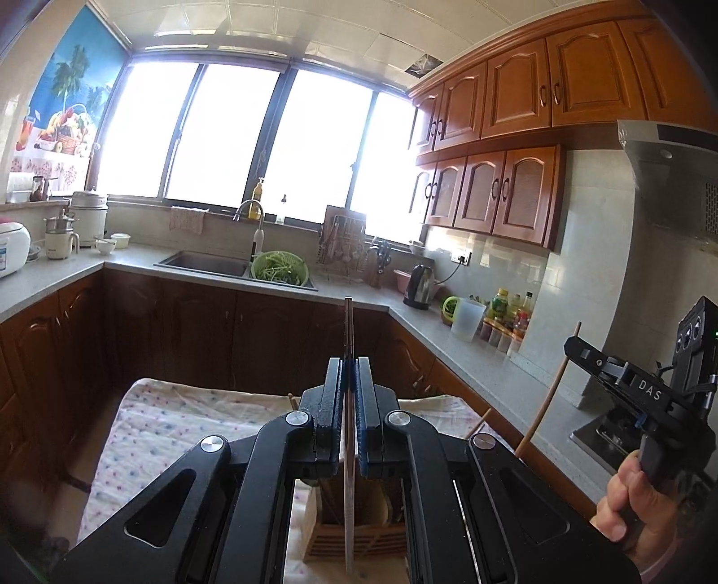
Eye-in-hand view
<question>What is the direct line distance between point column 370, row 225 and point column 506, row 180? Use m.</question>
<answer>1.107 m</answer>
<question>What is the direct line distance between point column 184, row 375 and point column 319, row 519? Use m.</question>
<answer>1.272 m</answer>
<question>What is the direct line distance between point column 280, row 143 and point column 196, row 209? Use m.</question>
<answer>0.723 m</answer>
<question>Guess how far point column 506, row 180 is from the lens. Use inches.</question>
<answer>39.2 in</answer>
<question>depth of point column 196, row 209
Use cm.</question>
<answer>145.7 cm</answer>
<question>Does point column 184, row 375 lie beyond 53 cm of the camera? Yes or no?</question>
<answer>yes</answer>
